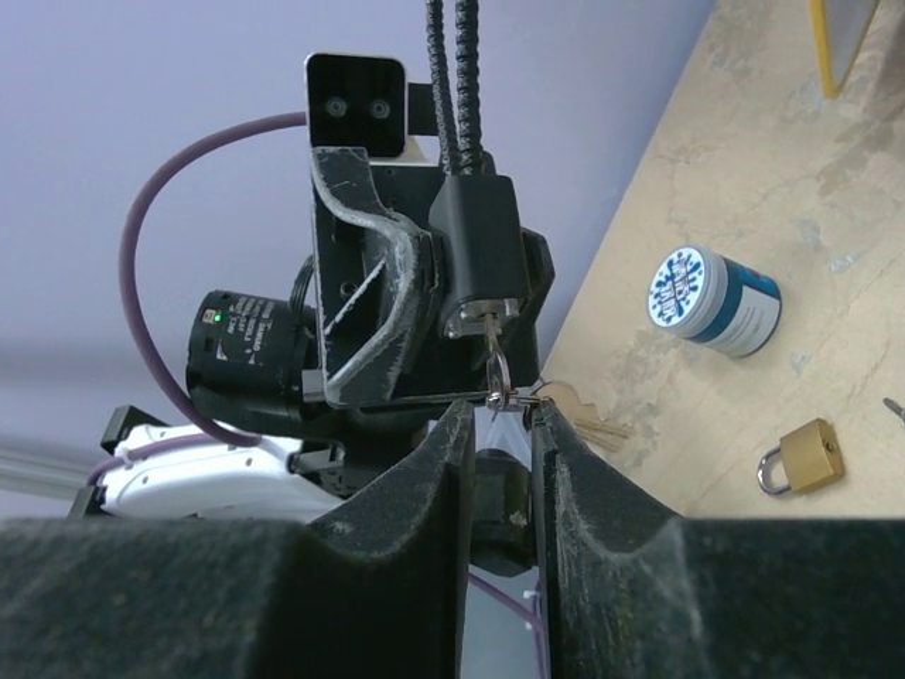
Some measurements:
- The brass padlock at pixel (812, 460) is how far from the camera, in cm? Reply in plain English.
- The range from the camera to the brass padlock at pixel (812, 460) is 35.9 centimeters.
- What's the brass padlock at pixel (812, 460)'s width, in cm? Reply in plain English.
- A gripper closing on the brass padlock at pixel (812, 460) needs an opening of about 3.6 centimeters.
